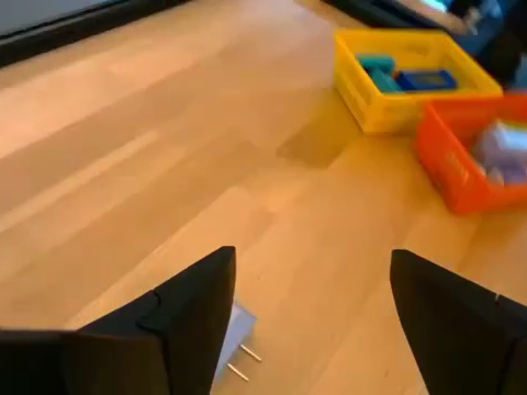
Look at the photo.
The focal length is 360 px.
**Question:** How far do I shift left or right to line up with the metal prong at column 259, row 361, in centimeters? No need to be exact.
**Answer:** For the fingers to line up with the metal prong at column 259, row 361, the hand should shift 2 cm to the left.

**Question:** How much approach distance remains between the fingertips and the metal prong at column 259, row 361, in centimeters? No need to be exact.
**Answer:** Only counting the approach direction, the metal prong at column 259, row 361 is forward of the fingertip plane by 8 cm.

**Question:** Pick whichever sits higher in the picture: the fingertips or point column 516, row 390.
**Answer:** The fingertips are higher in the picture.

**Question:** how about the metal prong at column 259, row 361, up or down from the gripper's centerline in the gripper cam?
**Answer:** In my own camera frame, to point at the metal prong at column 259, row 361 I have to go down.

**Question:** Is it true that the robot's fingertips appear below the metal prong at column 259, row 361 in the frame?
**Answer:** No.

